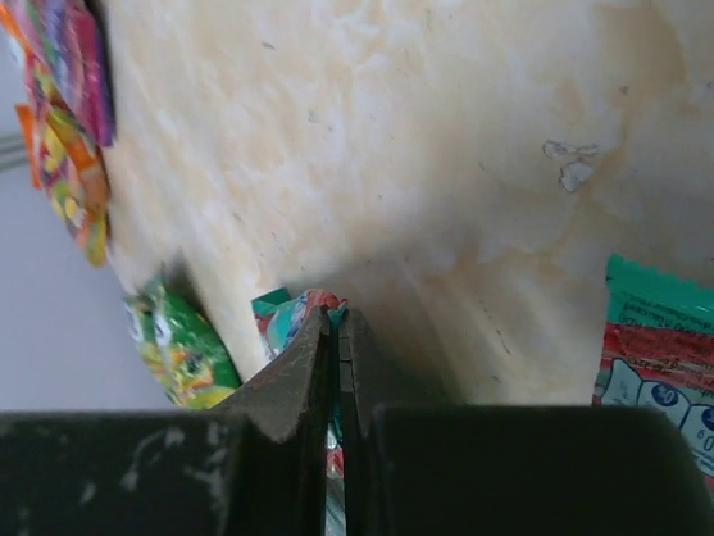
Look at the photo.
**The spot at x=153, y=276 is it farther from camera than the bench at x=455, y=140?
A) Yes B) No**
A) Yes

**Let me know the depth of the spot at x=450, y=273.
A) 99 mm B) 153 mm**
B) 153 mm

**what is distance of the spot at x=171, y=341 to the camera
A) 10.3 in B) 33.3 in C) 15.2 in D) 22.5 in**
C) 15.2 in

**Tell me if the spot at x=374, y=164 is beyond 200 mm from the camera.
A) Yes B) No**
B) No

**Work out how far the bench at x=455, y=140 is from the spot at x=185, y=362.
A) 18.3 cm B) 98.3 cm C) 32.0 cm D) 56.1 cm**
C) 32.0 cm

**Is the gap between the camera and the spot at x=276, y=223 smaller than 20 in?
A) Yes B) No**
A) Yes

